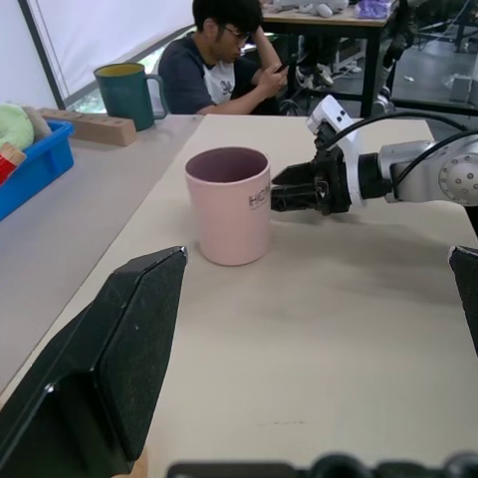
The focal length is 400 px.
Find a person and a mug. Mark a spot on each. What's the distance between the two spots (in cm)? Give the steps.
Person: at (217, 59), depth ~ 129.0 cm
Mug: at (228, 205), depth ~ 36.6 cm
Gap across the image ~ 59.1 cm
Depth gap = 129.0 - 36.6 = 92.4 cm
Total distance = sqrt(gap across the image**2 + depth gap**2) = sqrt(59.1**2 + 92.4**2) = 109.7 cm
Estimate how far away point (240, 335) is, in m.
0.34
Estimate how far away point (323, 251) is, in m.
0.43
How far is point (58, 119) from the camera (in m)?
0.73
